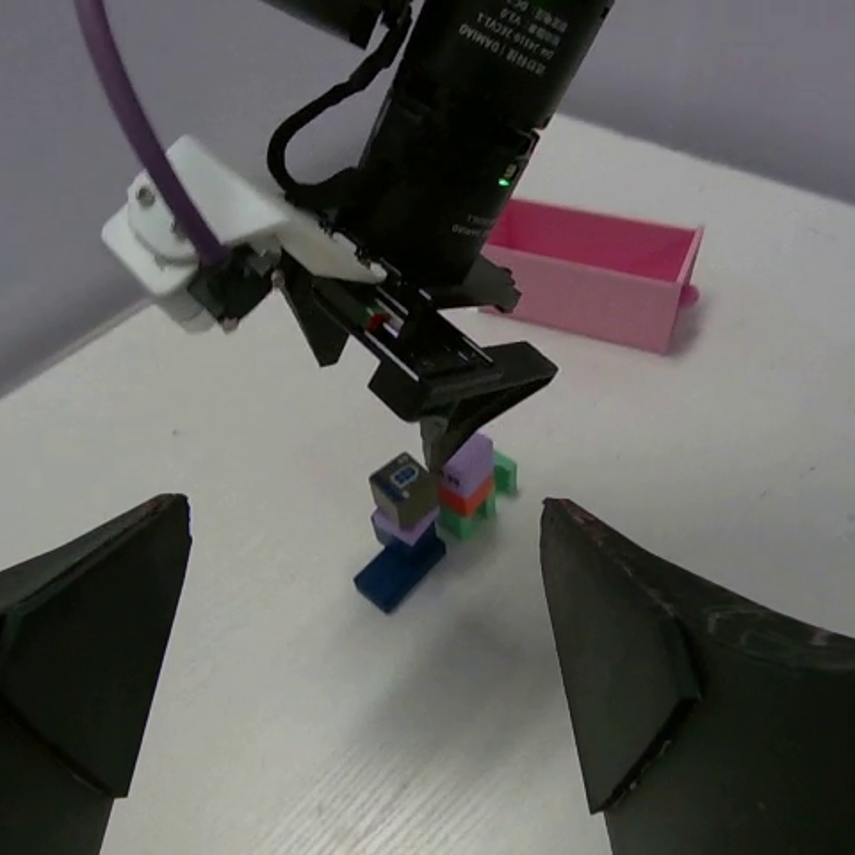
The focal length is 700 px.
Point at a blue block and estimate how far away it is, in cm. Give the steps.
Pixel: (392, 574)
Edge pixels: (369, 599), (434, 534)
Apparent span = sqrt((434 - 369)^2 + (599 - 534)^2) = 92 px
Real span ≈ 5.8 cm
Depth = focal length * real span / apparent span = 700 * 5.8 / 92 = 44.1 cm
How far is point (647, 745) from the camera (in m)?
0.086
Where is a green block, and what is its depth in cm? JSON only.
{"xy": [460, 526], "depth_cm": 46.4}
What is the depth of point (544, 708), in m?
0.403
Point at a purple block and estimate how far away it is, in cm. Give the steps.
Pixel: (472, 464)
Edge pixels: (451, 488), (493, 442)
Apparent span = sqrt((493 - 451)^2 + (488 - 442)^2) = 62 px
Real span ≈ 3.7 cm
Depth = focal length * real span / apparent span = 700 * 3.7 / 62 = 41.8 cm
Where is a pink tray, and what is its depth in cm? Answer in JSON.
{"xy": [602, 276], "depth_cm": 53.4}
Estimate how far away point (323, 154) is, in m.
0.795
